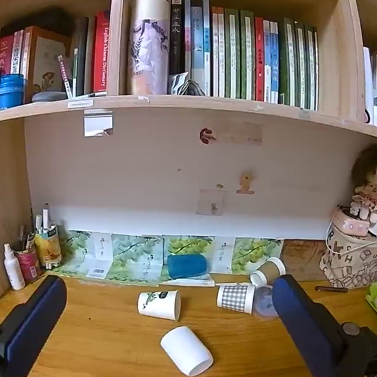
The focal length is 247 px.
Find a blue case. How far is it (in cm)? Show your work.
Location: (186, 265)
Opposite edges: (168, 266), (208, 266)
Size in the image = 208 - 168 = 40 px
Physical size ~ 11.6 cm
Distance from the camera = focal length * physical size / size in the image = 247 * 11.6 / 40 = 71.6 cm
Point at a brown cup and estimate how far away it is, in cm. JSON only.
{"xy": [268, 271], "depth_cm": 61.0}
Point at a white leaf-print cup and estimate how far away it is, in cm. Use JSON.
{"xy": [159, 303], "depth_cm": 50.2}
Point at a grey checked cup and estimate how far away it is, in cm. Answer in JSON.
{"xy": [236, 297], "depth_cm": 52.2}
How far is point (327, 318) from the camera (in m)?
0.069
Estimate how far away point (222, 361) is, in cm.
40.3
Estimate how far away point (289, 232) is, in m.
0.682
